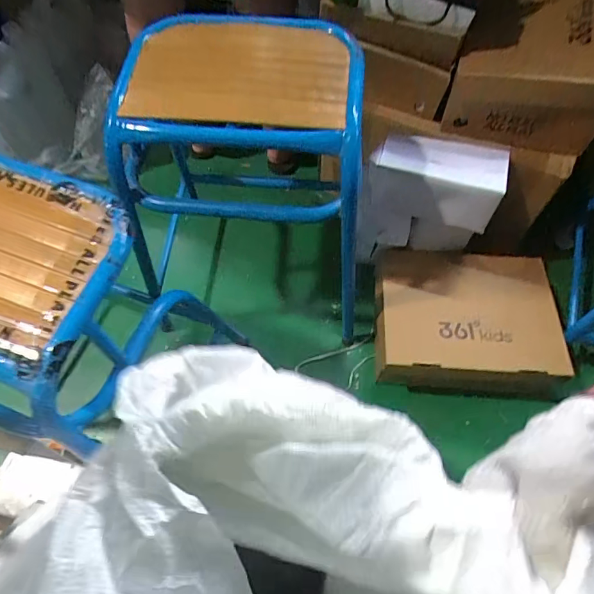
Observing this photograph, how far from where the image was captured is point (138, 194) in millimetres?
642

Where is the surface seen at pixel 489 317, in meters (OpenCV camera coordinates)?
(0.337, 0.035, 0.806)

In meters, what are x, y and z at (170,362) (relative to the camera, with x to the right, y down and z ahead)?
(-0.105, 0.055, 0.383)

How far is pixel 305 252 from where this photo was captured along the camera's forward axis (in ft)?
2.947

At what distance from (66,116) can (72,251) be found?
712 millimetres

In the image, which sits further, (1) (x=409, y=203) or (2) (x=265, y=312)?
(2) (x=265, y=312)

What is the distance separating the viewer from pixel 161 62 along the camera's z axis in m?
0.633

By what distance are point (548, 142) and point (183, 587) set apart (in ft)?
2.627

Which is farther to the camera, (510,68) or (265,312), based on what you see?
(265,312)

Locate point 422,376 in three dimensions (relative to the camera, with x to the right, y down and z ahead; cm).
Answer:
(22.1, 14.1, 80.8)

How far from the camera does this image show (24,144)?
1047 millimetres

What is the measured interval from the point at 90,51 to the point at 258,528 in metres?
1.186

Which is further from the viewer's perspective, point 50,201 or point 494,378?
point 494,378

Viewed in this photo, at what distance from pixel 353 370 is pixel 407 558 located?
0.690m

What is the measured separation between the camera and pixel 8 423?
0.523 m

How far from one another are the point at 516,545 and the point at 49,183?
0.548 m

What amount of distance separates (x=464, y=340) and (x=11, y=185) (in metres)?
0.699

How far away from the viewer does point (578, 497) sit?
0.228m

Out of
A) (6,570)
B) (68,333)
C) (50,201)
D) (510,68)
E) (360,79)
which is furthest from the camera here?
(510,68)

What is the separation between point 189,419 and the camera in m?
0.320

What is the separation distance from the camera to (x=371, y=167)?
2.549 feet

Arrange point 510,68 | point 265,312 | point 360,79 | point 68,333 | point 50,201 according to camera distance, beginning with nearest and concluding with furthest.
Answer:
point 68,333 → point 50,201 → point 360,79 → point 510,68 → point 265,312

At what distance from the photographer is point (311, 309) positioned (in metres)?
0.978
